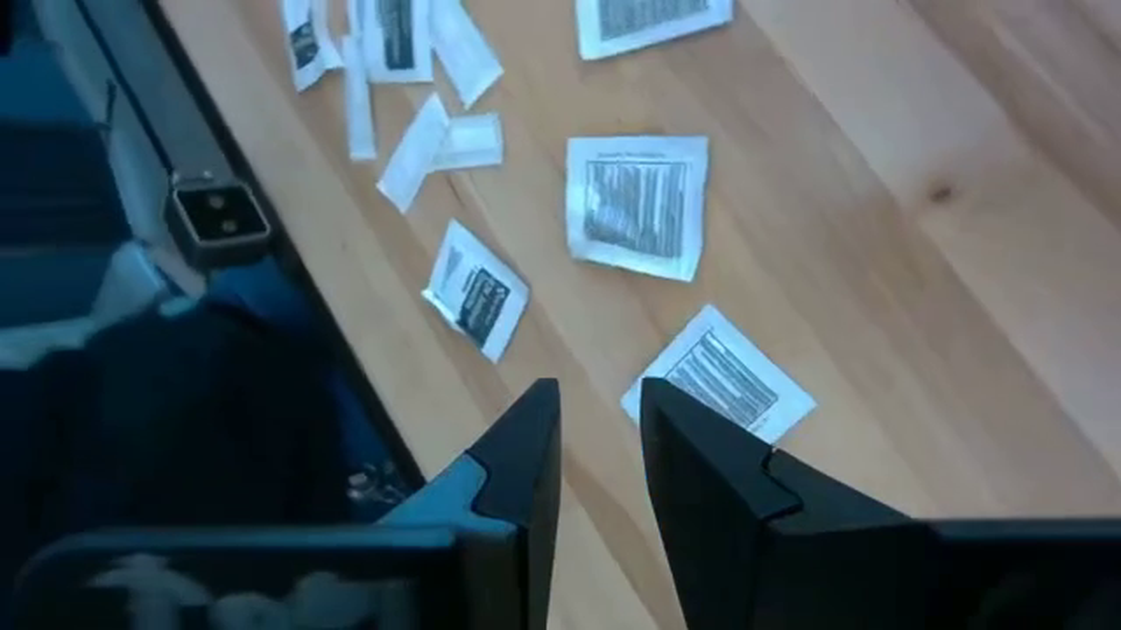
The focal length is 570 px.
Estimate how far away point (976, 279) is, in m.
0.160
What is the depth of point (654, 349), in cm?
22.5
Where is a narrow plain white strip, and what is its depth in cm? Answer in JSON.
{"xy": [410, 160], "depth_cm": 28.2}
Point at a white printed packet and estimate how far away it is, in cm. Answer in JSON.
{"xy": [636, 174], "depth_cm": 21.3}
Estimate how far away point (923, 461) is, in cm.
17.8
